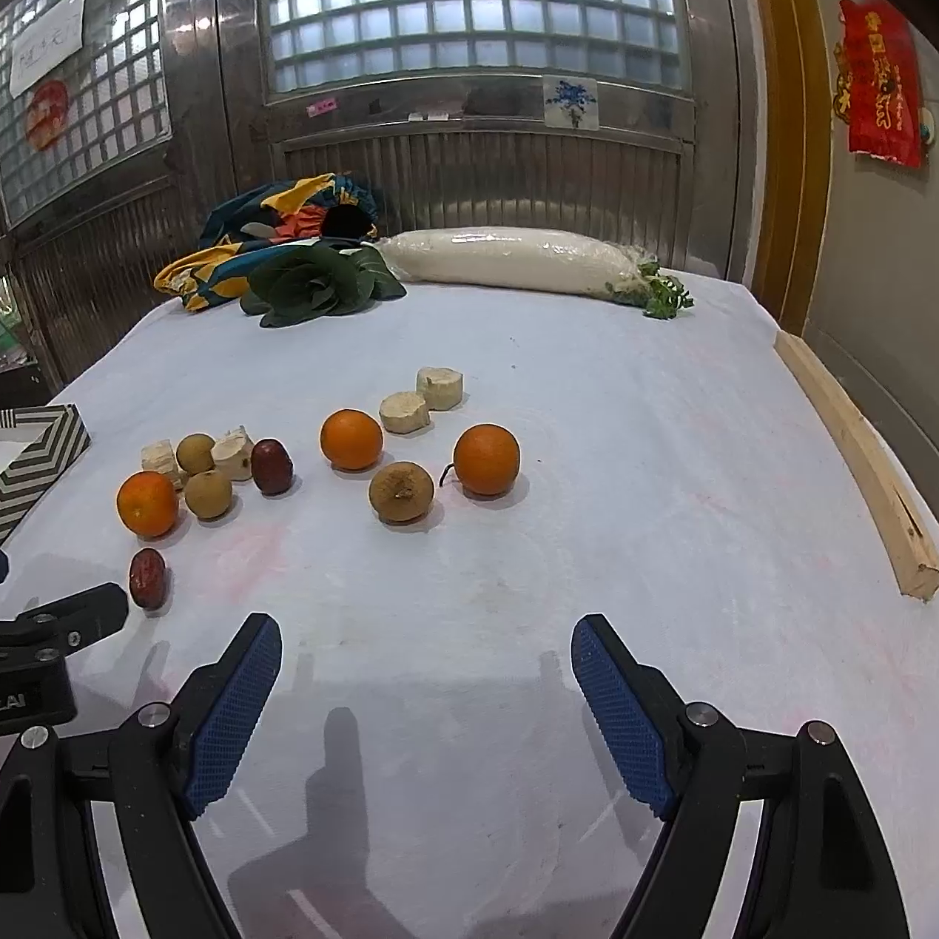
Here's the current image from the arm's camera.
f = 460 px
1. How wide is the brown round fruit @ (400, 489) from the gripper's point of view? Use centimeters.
2.8 cm
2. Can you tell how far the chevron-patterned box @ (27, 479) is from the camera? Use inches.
9.3 in
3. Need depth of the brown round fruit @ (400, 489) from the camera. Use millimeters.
195 mm
